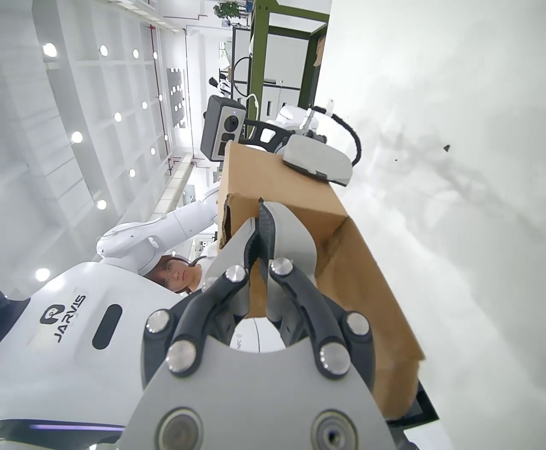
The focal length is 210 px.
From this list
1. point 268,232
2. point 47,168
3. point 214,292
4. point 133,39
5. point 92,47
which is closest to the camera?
point 214,292

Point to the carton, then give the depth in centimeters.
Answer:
[298,192], 14.2 centimeters

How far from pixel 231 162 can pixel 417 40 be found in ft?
1.060

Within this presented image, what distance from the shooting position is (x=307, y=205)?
0.134m

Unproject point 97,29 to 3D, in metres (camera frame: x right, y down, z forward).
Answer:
(-3.360, -3.592, 3.598)

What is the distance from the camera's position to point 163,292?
40.3cm

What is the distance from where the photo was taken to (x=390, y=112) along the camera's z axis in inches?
12.31

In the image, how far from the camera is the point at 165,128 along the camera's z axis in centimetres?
623.0

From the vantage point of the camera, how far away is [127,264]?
46.9 centimetres

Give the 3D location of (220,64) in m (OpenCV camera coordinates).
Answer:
(-1.322, -4.122, 5.543)

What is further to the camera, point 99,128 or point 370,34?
point 99,128

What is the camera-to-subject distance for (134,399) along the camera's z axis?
270mm

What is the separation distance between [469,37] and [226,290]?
0.331 metres

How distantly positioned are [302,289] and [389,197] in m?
0.311

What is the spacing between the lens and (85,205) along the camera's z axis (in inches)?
150.48

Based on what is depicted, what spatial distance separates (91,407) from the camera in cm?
23.7

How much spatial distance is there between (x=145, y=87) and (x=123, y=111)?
1.255m

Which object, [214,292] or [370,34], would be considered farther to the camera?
[370,34]
